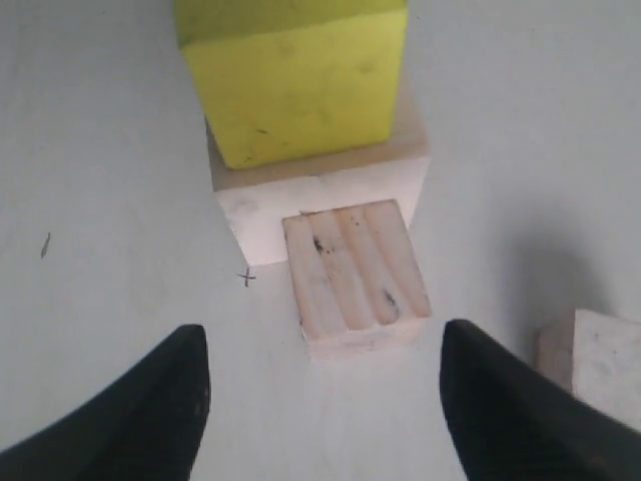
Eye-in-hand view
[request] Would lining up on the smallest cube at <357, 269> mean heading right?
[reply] yes
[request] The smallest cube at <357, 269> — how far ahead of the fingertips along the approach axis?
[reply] Along the tool axis, the smallest cube at <357, 269> sits beyond the tool tip by 2.8in.
